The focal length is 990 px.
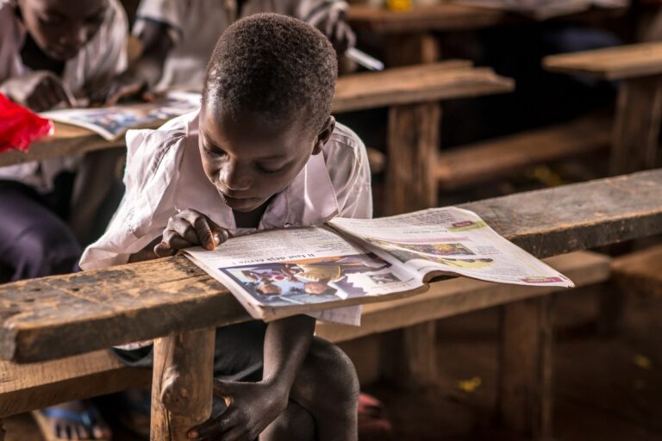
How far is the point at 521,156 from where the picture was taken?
3.83 meters

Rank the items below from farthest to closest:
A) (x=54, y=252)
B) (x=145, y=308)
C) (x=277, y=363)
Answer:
(x=54, y=252)
(x=277, y=363)
(x=145, y=308)

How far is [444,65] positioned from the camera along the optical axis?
11.1 ft

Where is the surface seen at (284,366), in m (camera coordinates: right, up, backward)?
(-0.08, -0.25, -1.69)

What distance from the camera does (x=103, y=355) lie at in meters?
1.98

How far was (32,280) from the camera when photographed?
1.48m

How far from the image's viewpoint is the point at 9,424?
267 centimetres

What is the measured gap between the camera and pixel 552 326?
2.94 metres

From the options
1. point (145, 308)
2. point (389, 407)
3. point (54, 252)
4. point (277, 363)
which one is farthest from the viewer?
point (389, 407)

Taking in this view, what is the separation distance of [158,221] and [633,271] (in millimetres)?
1676

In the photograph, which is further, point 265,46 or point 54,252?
point 54,252

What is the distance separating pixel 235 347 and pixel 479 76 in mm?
1559

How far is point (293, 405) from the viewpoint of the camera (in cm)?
181

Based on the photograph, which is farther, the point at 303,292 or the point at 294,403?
the point at 294,403

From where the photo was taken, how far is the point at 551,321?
2918mm

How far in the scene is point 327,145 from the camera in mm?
1886

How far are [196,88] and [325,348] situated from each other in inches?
51.4

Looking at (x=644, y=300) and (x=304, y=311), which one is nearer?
(x=304, y=311)

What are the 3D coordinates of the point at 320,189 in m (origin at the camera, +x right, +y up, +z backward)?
(-0.02, 0.06, -1.86)

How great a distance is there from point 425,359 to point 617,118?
48.3 inches

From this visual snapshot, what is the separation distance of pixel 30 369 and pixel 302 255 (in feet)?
2.08

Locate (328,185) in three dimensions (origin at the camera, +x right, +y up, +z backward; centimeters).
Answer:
(0, 7, -187)

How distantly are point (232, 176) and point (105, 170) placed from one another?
139 centimetres
